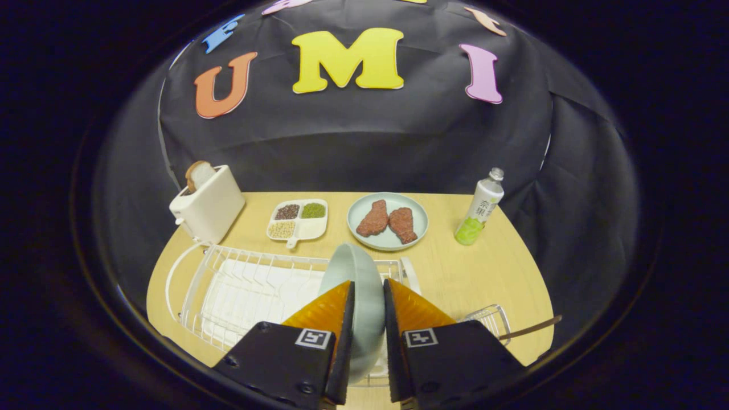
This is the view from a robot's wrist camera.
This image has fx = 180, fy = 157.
In camera coordinates, the bottle at (479, 208) has a depth of 0.314 m.
The distance of the wooden table at (501, 267) from the bottle at (479, 208) is about 0.188 m.
From where the picture was taken, the wooden table at (501, 267) is about 0.328 m away.
Between the spot at (283, 230) and the spot at (249, 161), the one that lies farther from the camera is the spot at (249, 161).
Measured from the camera, the spot at (286, 229) is 0.405 m away.
The distance from the camera to the spot at (322, 335) is 0.063 m.
The spot at (297, 264) appears at a camera distance of 0.333 m.
